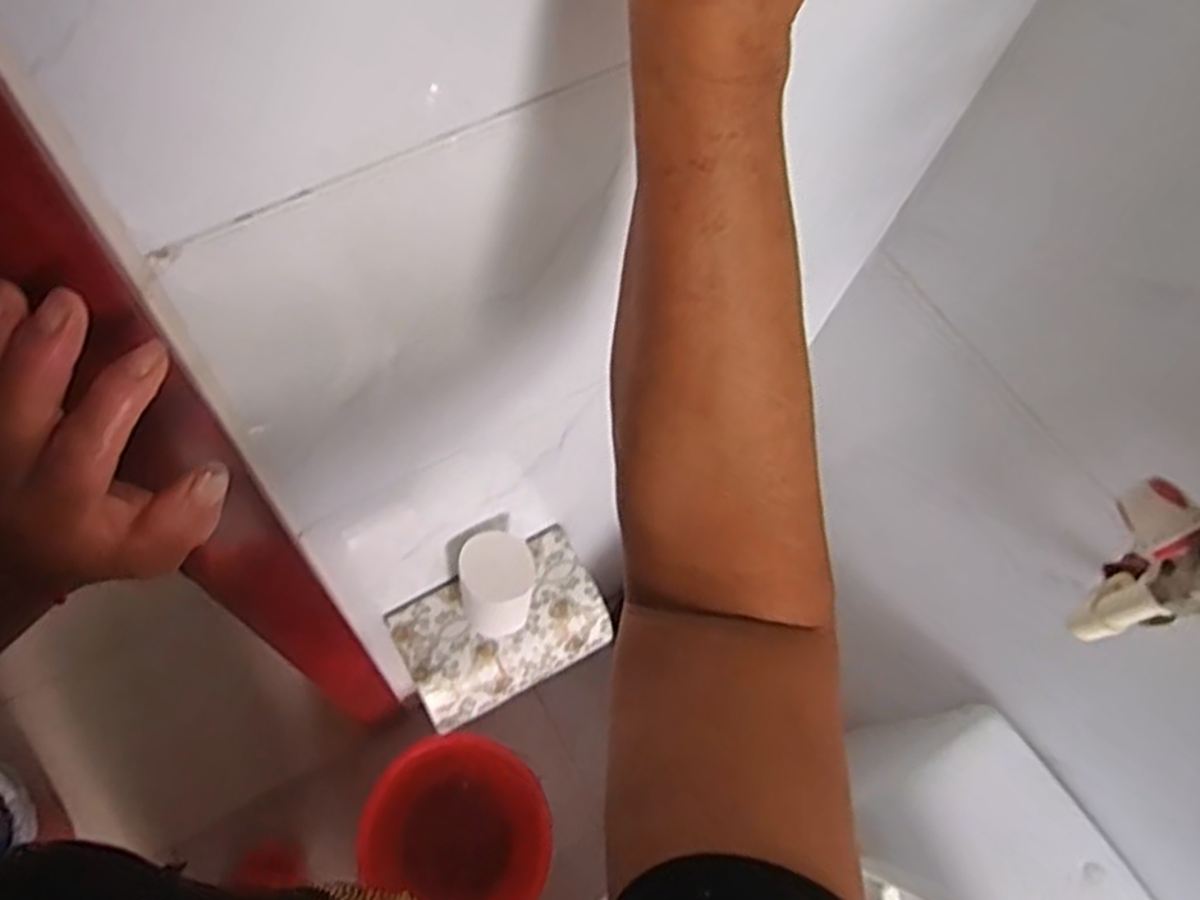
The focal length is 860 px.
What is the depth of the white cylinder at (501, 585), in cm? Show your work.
Opposite edges: (496, 530), (496, 640)
True span ≈ 10.3 cm
Apparent span = 640 - 530 = 110 px
Distance from the camera = focal length × true span / apparent span = 860 × 10.3 / 110 = 80.5 cm
